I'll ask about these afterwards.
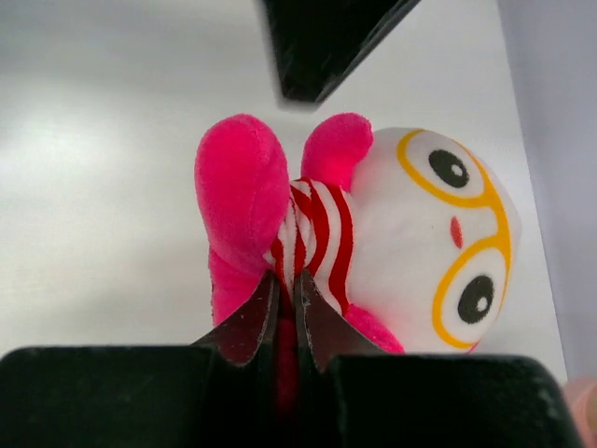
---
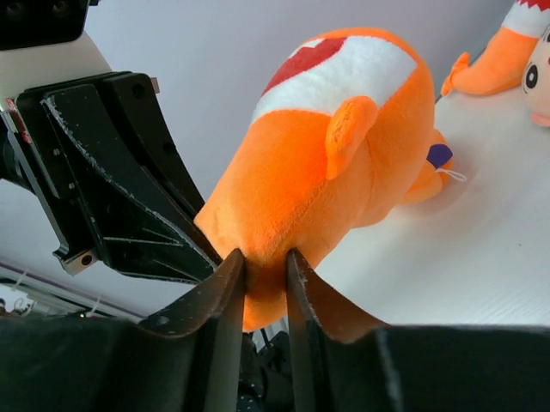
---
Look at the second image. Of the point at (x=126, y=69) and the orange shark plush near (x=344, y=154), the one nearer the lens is the orange shark plush near (x=344, y=154).
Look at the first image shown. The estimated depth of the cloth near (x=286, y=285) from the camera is 12.3cm.
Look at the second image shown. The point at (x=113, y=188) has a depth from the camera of 17.5cm.
